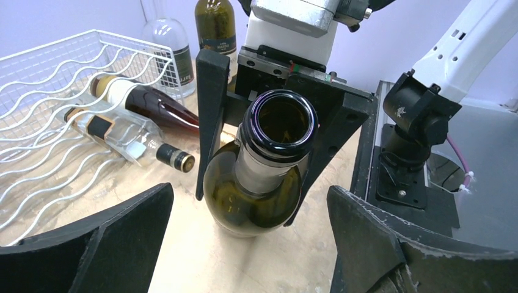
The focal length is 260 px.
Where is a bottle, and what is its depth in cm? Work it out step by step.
Pixel: (212, 21)
Edge pixels: (200, 46), (236, 44)
Size in pixels = √((236 - 200)² + (46 - 44)²) = 36 px
Real size ≈ 7.0 cm
Distance = focal length · real size / size in pixels = 260 · 7.0 / 36 = 50.6 cm
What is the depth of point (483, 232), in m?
0.35
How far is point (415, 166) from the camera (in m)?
0.42
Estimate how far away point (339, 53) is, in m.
0.67
